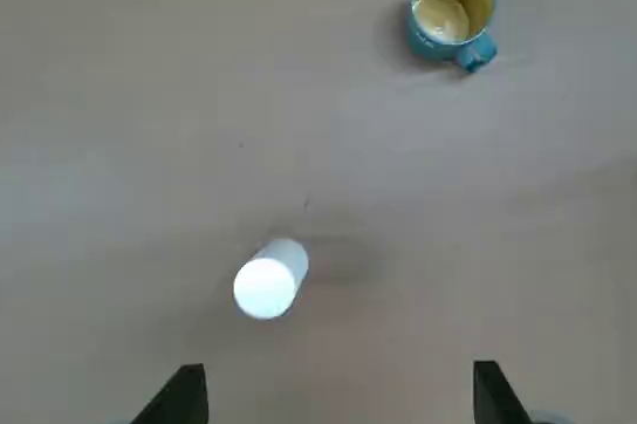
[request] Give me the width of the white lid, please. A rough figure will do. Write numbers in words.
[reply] six centimetres
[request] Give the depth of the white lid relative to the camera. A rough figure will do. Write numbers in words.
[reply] forty-two centimetres
